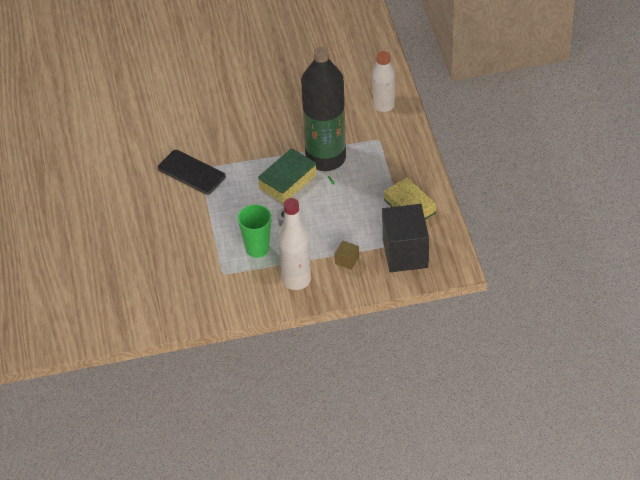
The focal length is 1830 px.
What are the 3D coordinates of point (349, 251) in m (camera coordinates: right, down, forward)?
(0.060, 0.023, 3.729)

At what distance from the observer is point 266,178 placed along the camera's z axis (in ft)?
12.683

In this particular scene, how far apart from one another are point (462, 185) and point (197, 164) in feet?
4.347

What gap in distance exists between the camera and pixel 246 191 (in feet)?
12.778

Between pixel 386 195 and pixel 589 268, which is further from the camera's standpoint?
pixel 589 268

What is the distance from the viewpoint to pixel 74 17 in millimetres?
4264

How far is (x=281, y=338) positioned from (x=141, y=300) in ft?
3.580

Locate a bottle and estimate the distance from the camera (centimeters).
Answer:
[324,112], 378.7 centimeters

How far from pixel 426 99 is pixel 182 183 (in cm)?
154.4

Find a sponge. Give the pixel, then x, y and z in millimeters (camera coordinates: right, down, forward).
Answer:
[409,197], at (187, -89, 3827)

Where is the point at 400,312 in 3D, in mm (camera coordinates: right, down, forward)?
(211, 190, 4806)

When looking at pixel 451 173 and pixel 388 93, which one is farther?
pixel 451 173

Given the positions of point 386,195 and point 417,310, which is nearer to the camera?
point 386,195

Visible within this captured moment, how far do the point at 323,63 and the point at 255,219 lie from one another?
348 mm

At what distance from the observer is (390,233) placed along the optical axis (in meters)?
3.678

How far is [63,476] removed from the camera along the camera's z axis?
4509 millimetres

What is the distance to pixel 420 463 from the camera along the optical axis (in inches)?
177.17

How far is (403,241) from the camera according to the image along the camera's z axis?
3.667 m

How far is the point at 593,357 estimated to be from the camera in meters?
4.691
